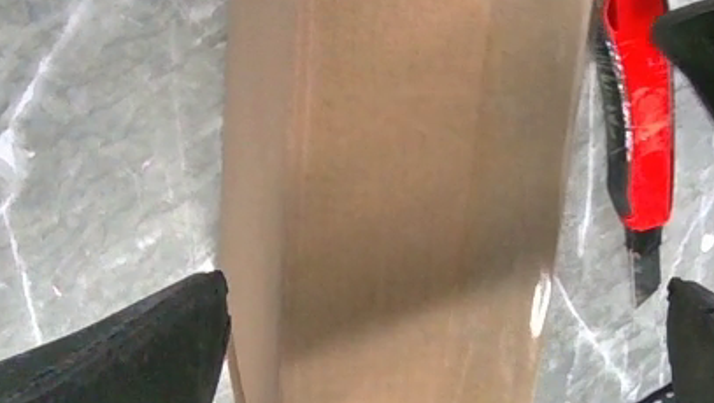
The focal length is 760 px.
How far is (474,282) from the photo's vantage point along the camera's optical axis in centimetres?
16.5

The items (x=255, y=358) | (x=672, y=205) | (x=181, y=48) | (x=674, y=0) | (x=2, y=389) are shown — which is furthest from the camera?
(x=672, y=205)

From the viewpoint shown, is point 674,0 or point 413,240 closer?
point 413,240

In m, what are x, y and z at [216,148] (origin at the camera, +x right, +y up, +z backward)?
(-0.057, 0.023, -0.332)

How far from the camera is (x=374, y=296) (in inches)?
6.36

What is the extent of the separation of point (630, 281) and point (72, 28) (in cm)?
29.1

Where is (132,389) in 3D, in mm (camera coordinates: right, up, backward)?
(-31, -27, -114)

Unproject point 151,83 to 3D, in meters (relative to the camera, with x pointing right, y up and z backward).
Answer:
(-0.081, 0.048, -0.320)

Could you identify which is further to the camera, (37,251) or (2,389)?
(37,251)

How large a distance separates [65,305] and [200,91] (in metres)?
0.10

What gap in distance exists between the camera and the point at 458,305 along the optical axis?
0.17 m

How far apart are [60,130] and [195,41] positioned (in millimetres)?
63

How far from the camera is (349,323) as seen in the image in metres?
0.16

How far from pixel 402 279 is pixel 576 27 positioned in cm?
6.4

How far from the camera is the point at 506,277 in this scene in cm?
16.6

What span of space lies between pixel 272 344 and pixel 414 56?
69 mm

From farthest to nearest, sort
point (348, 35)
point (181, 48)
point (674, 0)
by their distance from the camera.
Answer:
point (674, 0), point (181, 48), point (348, 35)

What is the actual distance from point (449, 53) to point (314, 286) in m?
0.06

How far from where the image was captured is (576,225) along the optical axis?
379mm

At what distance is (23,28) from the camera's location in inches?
12.04

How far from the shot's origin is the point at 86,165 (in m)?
0.32

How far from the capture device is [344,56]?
14.8 cm

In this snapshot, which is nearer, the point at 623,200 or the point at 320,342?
the point at 320,342
